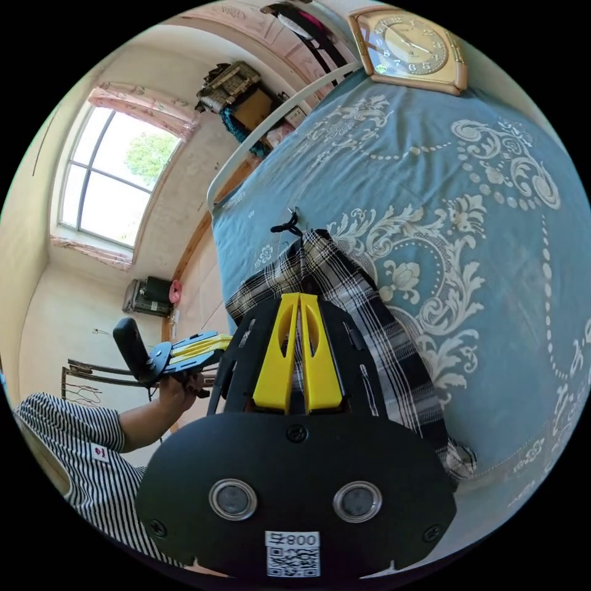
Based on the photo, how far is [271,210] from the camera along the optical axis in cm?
47.8

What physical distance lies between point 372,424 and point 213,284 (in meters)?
2.705

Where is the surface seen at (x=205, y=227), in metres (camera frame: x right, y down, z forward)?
(-1.857, -1.544, 3.170)

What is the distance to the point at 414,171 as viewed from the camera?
0.755 feet

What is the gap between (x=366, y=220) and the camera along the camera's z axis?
0.283 metres

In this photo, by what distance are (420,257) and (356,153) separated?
0.323m

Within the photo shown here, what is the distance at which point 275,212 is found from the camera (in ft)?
1.513

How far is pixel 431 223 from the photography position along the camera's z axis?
20.8 centimetres

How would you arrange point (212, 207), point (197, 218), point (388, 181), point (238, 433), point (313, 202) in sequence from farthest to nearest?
point (197, 218) > point (212, 207) > point (313, 202) > point (388, 181) > point (238, 433)

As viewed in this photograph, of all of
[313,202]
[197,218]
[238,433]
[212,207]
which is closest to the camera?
[238,433]

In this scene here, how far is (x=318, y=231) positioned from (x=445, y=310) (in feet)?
0.741

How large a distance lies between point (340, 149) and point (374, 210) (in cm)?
26.3

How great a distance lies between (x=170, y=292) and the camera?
3.570 metres

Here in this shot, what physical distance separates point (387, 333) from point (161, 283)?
4.966 meters

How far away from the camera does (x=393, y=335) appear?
0.204m

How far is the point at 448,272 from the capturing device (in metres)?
0.186

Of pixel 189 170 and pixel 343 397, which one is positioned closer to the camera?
pixel 343 397

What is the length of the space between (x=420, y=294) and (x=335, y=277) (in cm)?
13.2

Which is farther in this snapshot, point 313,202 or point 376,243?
point 313,202

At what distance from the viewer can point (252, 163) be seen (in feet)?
7.555

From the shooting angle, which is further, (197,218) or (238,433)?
(197,218)

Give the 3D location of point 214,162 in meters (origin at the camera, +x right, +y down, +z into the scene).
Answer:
(-1.395, -2.412, 2.252)

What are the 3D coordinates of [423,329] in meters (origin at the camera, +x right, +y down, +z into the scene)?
(0.179, 0.039, 0.198)
